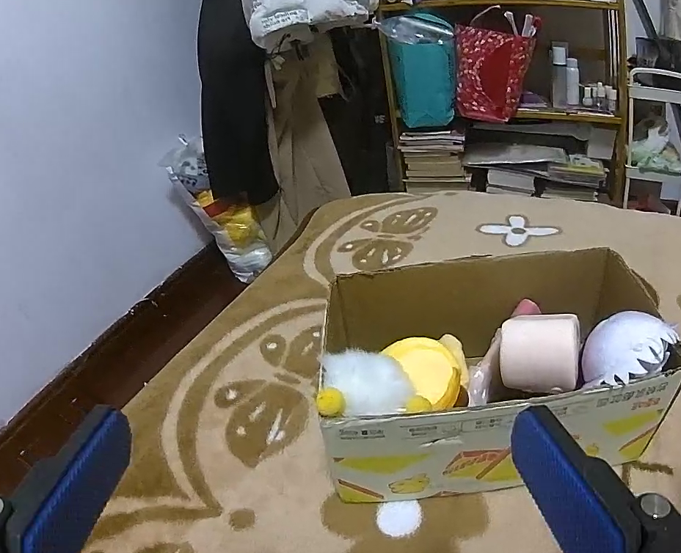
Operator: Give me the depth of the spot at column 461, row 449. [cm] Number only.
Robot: 25.9
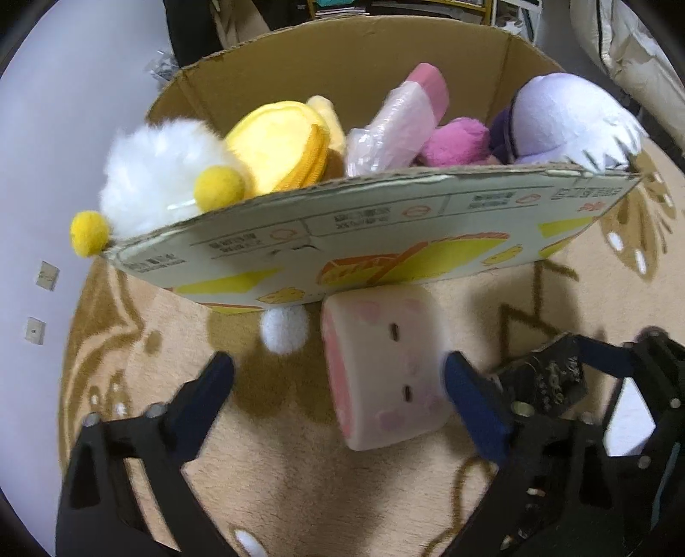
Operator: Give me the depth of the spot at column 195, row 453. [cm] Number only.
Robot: 6.6
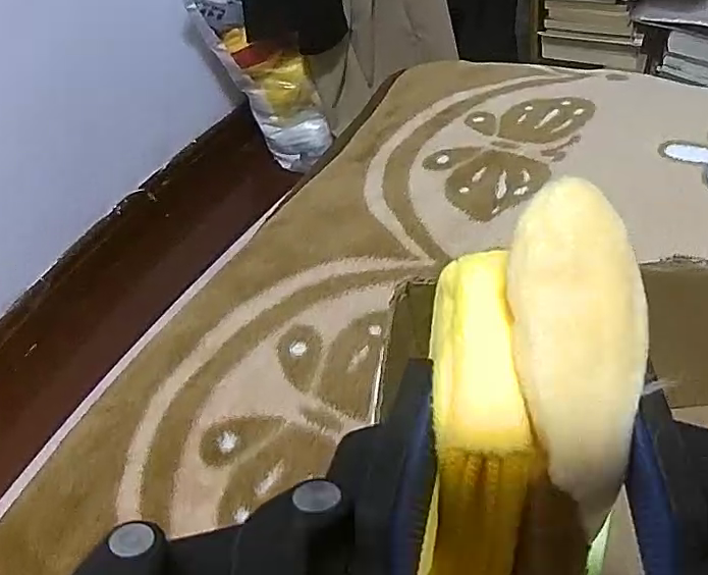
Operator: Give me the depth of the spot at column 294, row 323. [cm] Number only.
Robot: 41.6
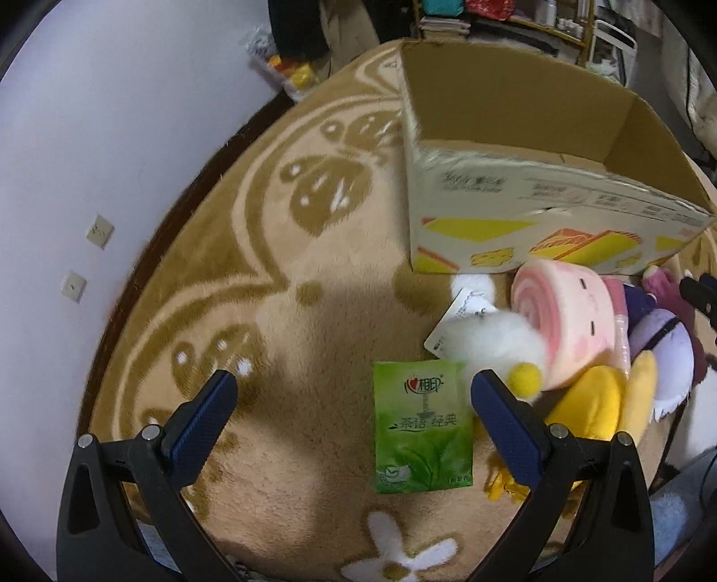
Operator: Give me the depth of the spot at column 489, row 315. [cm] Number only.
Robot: 13.0
